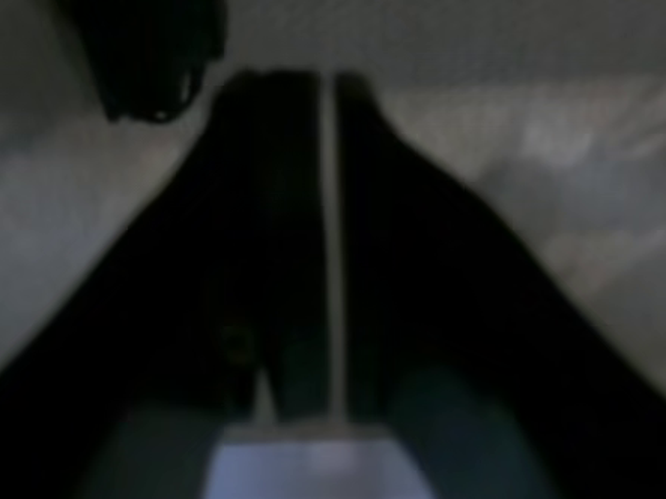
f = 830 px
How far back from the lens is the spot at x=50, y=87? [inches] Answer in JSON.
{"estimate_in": 27.5}
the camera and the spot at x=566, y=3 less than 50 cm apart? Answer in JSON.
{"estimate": false}
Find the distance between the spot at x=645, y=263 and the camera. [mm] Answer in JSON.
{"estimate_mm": 914}
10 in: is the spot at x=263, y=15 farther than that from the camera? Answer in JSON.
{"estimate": true}
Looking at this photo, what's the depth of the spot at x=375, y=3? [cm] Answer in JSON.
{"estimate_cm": 65.0}
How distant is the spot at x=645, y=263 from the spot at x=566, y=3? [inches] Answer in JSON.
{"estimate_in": 14.5}
